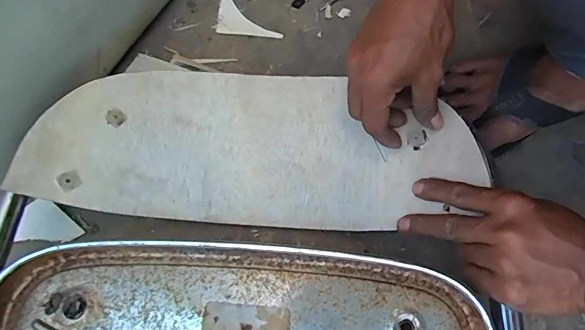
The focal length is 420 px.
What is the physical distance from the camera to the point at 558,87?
0.405 m

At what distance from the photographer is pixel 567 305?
0.292m

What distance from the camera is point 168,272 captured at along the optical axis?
0.340 meters

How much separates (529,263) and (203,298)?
24.2 cm

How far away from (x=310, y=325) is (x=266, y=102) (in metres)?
0.229

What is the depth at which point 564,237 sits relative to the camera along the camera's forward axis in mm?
285

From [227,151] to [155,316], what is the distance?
17.1cm

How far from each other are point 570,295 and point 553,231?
1.89 inches

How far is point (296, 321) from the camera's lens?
1.048ft

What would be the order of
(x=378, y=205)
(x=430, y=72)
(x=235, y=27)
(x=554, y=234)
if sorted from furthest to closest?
1. (x=235, y=27)
2. (x=378, y=205)
3. (x=430, y=72)
4. (x=554, y=234)

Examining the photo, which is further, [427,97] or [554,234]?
[427,97]

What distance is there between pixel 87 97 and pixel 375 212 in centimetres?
29.6

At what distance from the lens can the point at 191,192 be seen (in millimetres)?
417

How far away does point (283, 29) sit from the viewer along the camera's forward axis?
54.1 centimetres

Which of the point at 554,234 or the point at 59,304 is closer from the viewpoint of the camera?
the point at 554,234

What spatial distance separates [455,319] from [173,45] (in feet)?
1.461

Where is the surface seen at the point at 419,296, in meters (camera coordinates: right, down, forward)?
(0.099, 0.102, 0.320)

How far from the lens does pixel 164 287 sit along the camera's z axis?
33.6cm

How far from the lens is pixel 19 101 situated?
402mm

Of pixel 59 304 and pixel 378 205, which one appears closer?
pixel 59 304

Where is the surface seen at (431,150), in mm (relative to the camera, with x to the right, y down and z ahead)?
(130, -13, 381)

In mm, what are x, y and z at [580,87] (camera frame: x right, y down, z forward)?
(290, -78, 405)

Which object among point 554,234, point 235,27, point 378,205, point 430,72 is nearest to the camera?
point 554,234
